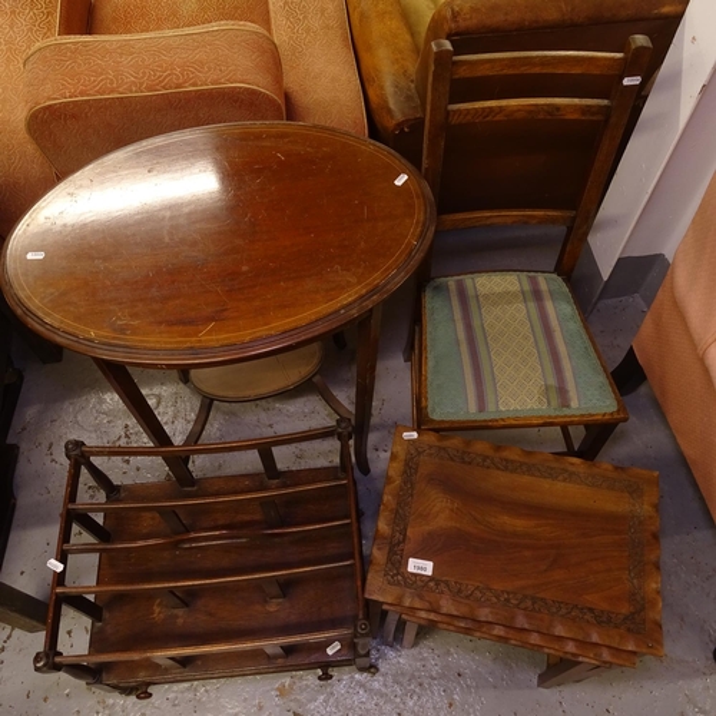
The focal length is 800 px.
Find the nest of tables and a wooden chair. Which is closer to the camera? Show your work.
Nest of tables: pixel (520, 553), depth ≈ 131.9 cm
Wooden chair: pixel (521, 311), depth ≈ 158.5 cm
Depths: 131.9 < 158.5
Closer: nest of tables
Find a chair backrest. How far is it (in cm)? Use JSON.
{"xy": [530, 131], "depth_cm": 161.6}
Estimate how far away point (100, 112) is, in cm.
154.7
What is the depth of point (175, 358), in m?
1.244
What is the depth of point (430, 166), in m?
1.481
